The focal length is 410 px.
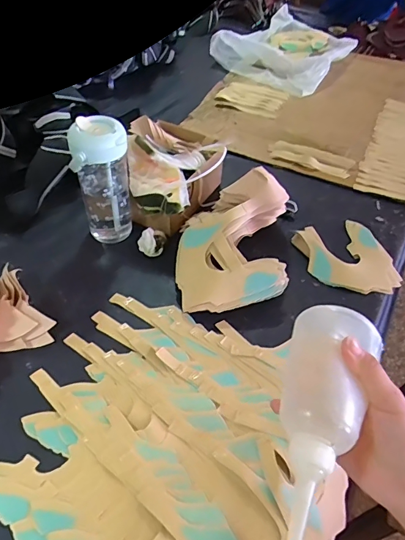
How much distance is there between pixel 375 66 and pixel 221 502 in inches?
48.86

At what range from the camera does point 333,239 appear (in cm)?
79.4

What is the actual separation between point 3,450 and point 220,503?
27.0 cm

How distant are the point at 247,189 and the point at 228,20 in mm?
1317

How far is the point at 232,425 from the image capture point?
0.531 metres

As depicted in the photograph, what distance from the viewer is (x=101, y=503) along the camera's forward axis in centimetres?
46.6

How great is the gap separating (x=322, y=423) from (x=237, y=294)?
1.229 feet

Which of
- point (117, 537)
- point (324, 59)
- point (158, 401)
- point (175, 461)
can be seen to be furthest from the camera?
point (324, 59)

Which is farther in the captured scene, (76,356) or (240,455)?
(76,356)

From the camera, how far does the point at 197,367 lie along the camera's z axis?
23.27 inches

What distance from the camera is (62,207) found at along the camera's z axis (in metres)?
0.823

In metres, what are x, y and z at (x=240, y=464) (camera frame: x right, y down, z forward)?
(0.046, 0.236, 0.498)

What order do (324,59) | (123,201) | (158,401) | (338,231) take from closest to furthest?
(158,401) → (123,201) → (338,231) → (324,59)

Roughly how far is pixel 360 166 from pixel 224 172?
32.0cm

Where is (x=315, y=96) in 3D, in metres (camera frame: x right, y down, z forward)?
(0.318, -0.487, 1.152)

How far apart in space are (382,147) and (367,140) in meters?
0.052

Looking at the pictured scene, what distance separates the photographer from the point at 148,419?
53.0 cm

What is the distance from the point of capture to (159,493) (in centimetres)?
47.1

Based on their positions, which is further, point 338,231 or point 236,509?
point 338,231

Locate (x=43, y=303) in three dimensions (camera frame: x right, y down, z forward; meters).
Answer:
(-0.252, 0.054, 0.644)

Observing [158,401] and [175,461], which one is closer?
[175,461]

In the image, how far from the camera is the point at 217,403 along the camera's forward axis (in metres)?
0.551

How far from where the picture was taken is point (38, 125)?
814 mm
